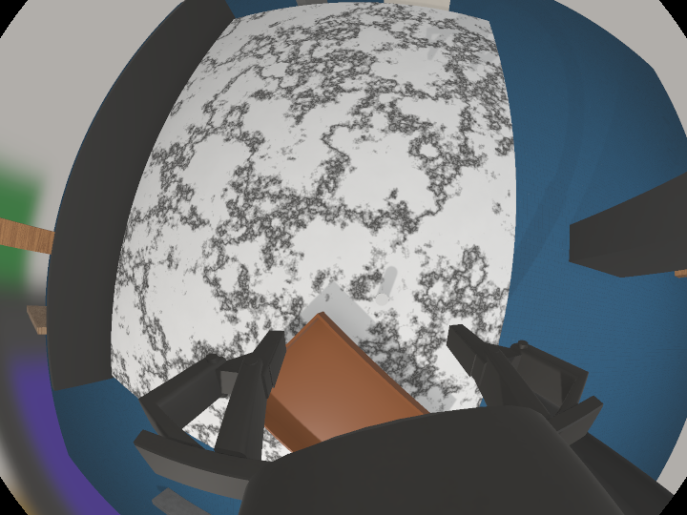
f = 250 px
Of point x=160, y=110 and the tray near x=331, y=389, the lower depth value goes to the tray near x=331, y=389.
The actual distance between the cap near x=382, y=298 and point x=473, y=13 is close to 286cm.
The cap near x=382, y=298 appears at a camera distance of 37cm.
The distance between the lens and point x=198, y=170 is 49cm.
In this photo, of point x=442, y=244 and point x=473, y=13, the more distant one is point x=473, y=13.
